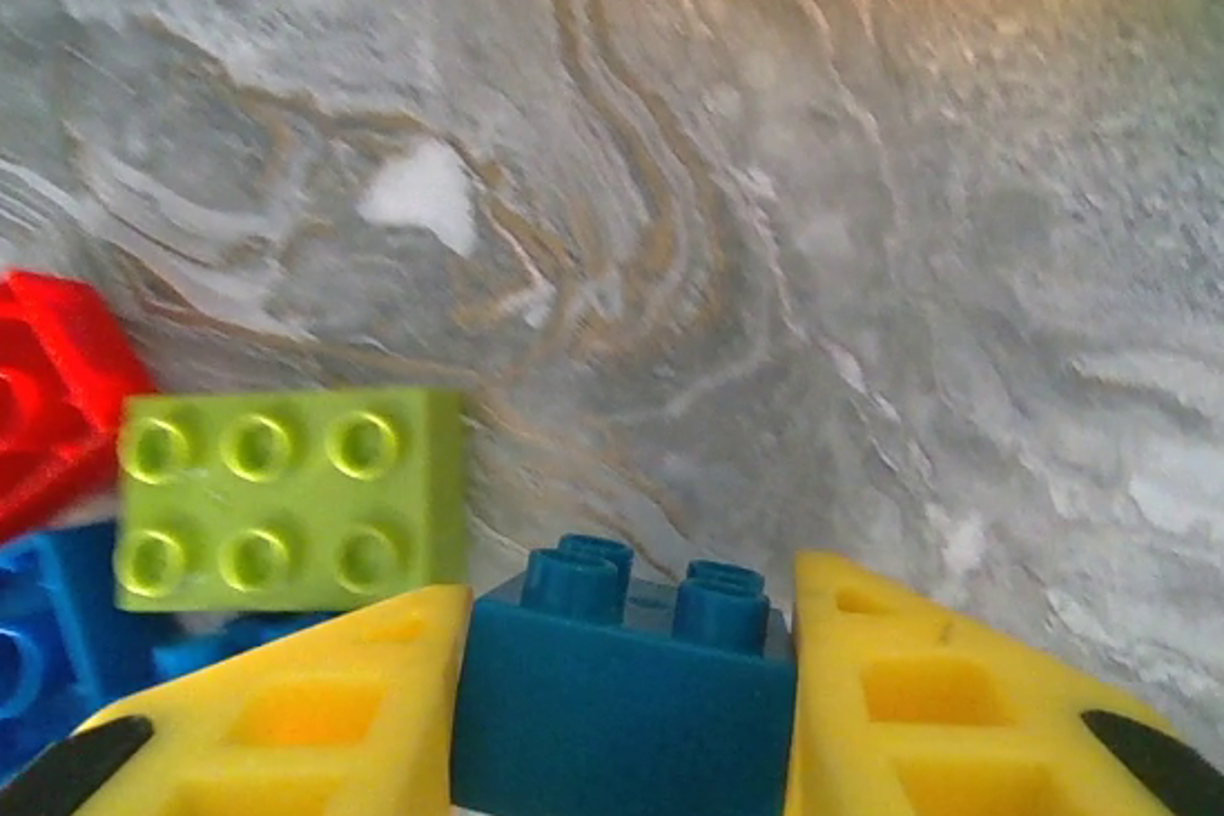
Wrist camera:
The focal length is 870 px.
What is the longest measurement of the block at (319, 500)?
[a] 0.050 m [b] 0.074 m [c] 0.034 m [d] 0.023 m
a

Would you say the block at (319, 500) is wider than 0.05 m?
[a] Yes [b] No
b

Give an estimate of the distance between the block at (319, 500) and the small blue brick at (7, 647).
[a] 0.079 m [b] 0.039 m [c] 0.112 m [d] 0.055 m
d

